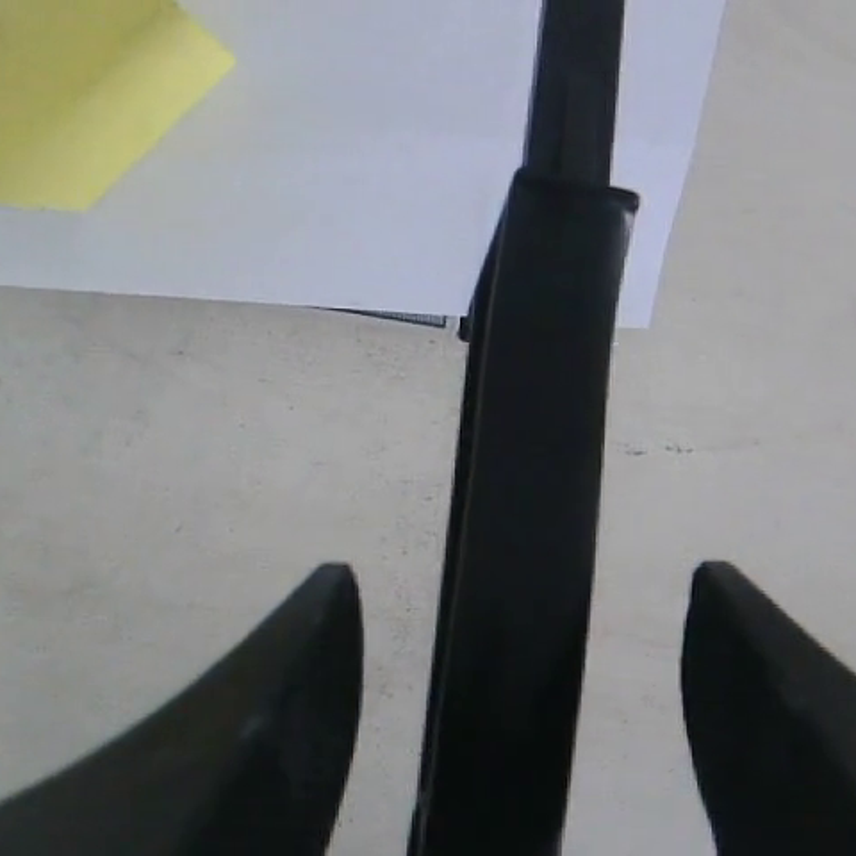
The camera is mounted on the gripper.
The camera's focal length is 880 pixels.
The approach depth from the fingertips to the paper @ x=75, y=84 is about 9.6 centimetres.
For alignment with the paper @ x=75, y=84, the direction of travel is left.
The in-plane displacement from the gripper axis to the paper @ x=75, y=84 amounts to 9.4 centimetres left and 6.7 centimetres up.
